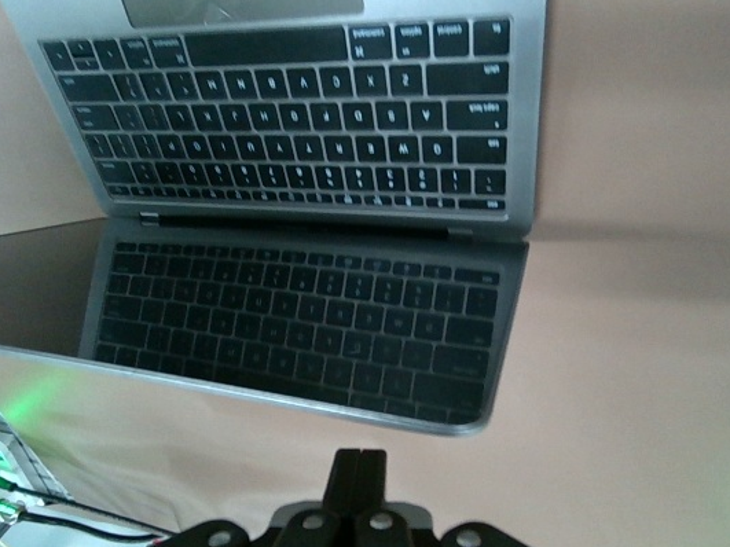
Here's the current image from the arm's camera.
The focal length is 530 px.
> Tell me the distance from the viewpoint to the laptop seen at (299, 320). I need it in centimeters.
Looking through the camera, the laptop seen at (299, 320) is about 27.1 centimetres away.
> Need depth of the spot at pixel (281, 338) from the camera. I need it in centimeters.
Looking through the camera, the spot at pixel (281, 338) is about 26.2 centimetres away.
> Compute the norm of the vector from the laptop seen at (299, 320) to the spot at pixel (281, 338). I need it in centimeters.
The actual distance between the laptop seen at (299, 320) and the spot at pixel (281, 338) is close to 1.4 centimetres.
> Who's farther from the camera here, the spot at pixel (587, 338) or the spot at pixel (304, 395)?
Ranking the spot at pixel (587, 338) and the spot at pixel (304, 395) by depth, the farther comes out as the spot at pixel (587, 338).
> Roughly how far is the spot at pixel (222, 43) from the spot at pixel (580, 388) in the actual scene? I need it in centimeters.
Straight-line distance, the spot at pixel (222, 43) to the spot at pixel (580, 388): 31.2 centimetres.
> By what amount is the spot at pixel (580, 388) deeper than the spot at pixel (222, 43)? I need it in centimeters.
Compared with the spot at pixel (222, 43), the spot at pixel (580, 388) is farther from the lens by 7.2 centimetres.
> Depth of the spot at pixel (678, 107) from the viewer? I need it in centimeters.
The scene depth at the spot at pixel (678, 107) is 24.4 centimetres.
